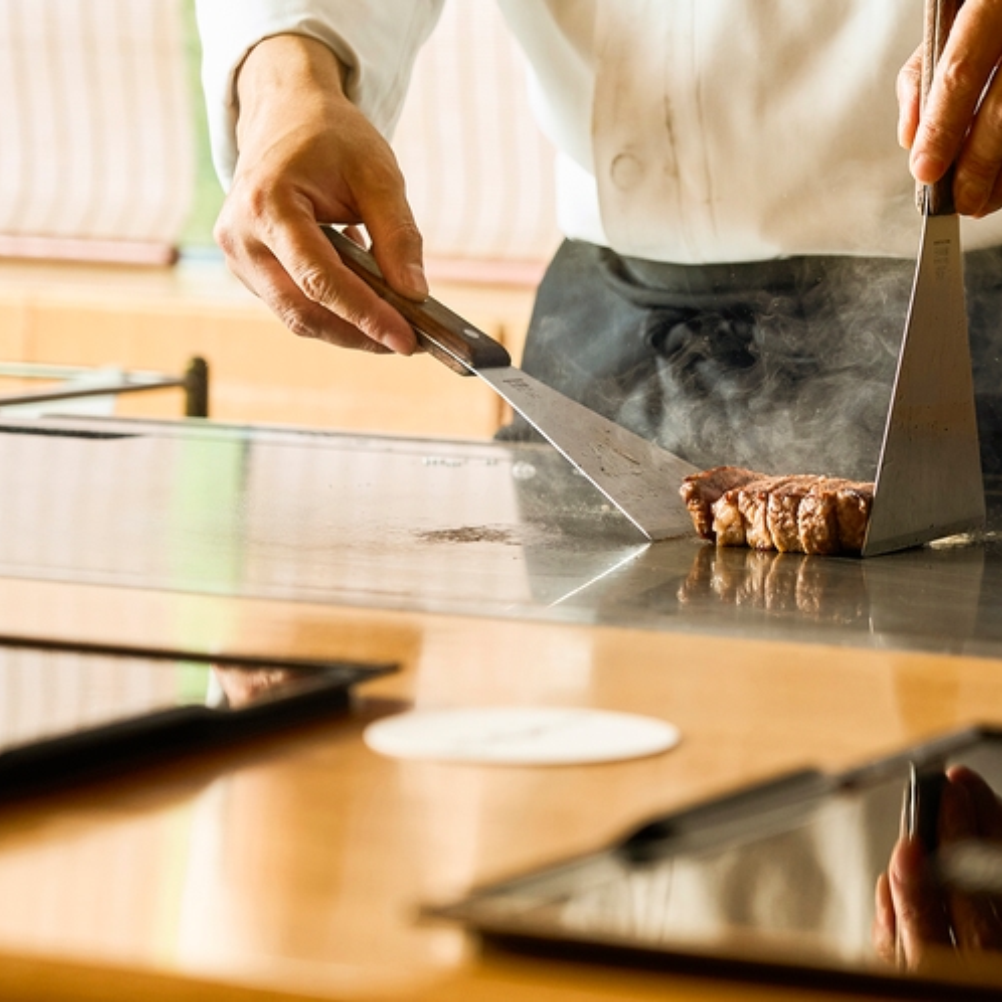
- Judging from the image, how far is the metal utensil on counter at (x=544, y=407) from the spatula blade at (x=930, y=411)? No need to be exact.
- 0.2 metres
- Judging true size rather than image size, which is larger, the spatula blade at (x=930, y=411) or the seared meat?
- The spatula blade
